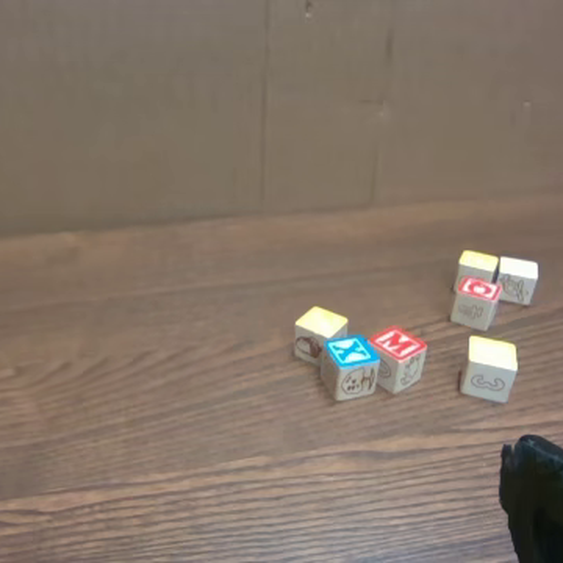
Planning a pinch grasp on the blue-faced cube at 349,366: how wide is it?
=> Just about 0.038 meters.
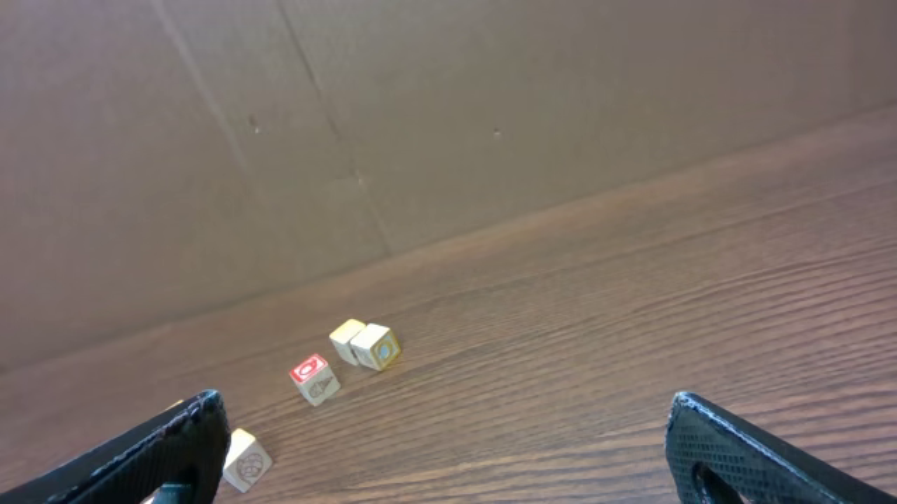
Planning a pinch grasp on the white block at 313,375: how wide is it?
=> Just about 0.032 meters.
